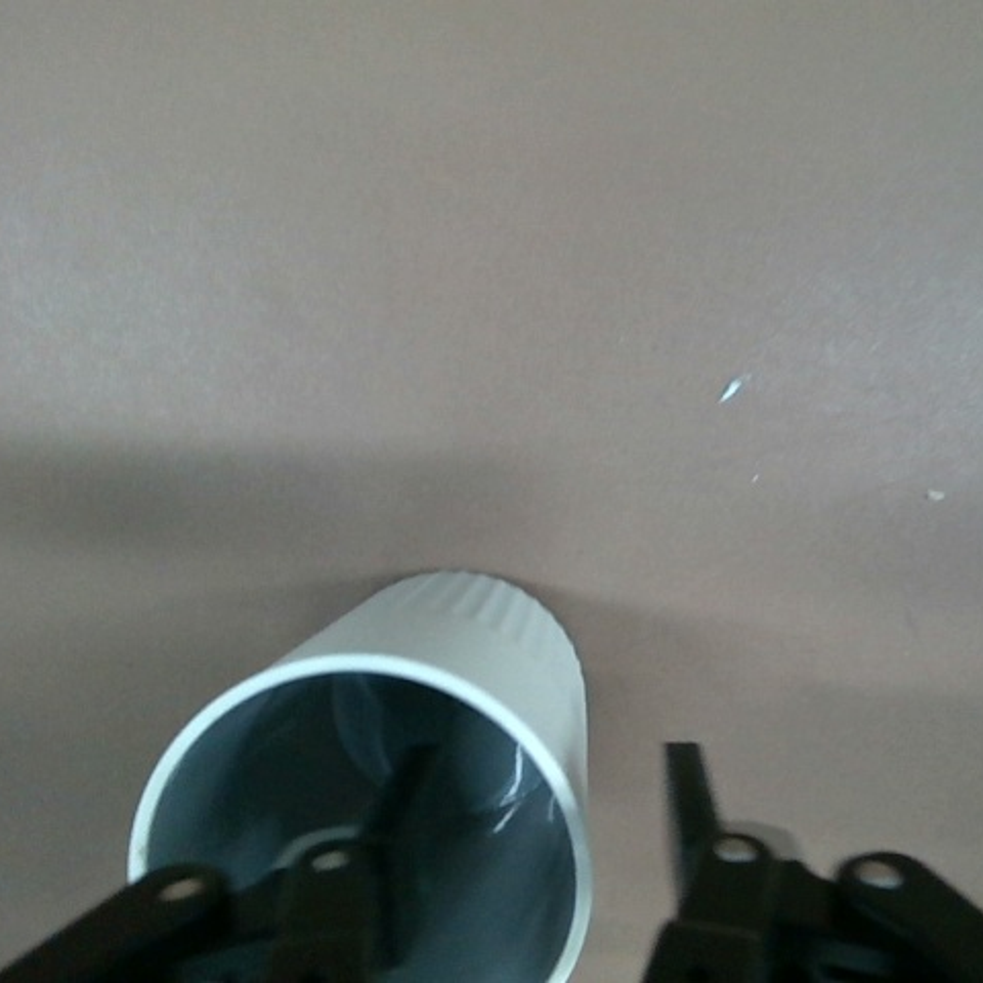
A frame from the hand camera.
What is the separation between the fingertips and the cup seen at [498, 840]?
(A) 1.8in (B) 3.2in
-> (A) 1.8in
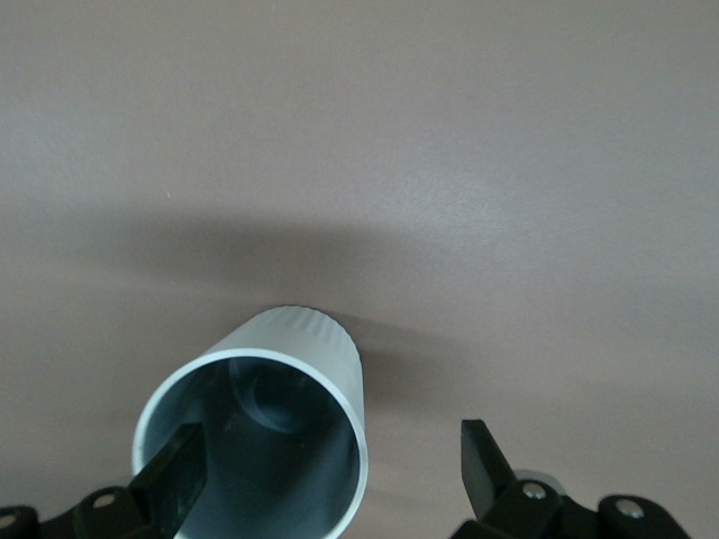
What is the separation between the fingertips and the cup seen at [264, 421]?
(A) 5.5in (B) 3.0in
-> (B) 3.0in
